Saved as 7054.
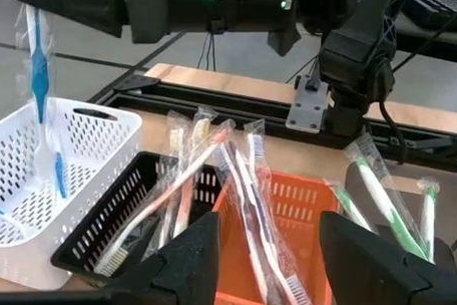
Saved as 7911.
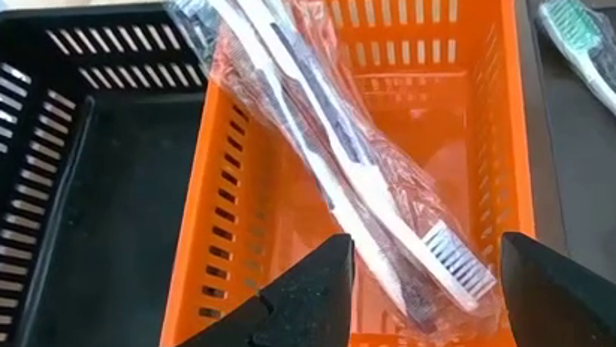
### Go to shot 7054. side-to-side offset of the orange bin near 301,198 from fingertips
I'd say 6 centimetres to the right.

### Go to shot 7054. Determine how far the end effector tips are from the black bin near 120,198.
26 centimetres.

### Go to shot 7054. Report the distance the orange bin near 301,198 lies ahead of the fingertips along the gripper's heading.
The orange bin near 301,198 is 21 centimetres ahead.

